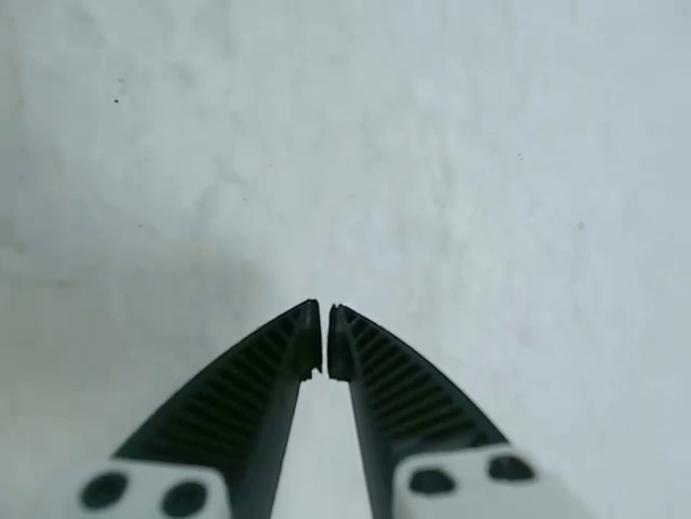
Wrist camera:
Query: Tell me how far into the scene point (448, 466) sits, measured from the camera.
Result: It's about 7.8 centimeters away.
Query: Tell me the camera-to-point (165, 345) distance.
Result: About 15.0 centimeters.
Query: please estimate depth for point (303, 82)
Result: Around 16.0 centimeters.
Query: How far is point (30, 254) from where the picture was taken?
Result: I'd say 14.6 centimeters.
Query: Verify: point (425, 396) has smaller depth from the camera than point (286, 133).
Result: yes
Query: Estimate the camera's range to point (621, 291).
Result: It's roughly 17.0 centimeters from the lens.
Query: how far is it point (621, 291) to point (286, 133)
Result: Approximately 12.6 centimeters.
